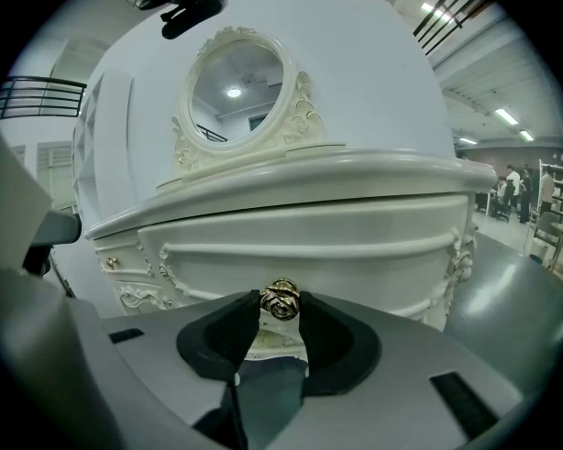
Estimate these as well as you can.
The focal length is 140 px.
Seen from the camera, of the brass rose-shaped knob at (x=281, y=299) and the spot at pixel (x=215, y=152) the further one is the spot at pixel (x=215, y=152).
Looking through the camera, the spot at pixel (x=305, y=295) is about 9 centimeters away.
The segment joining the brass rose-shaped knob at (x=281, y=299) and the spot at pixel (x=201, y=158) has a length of 63 centimeters.
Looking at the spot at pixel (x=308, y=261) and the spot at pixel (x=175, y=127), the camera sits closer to the spot at pixel (x=308, y=261).
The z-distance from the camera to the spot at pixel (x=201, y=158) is 50 centimeters.
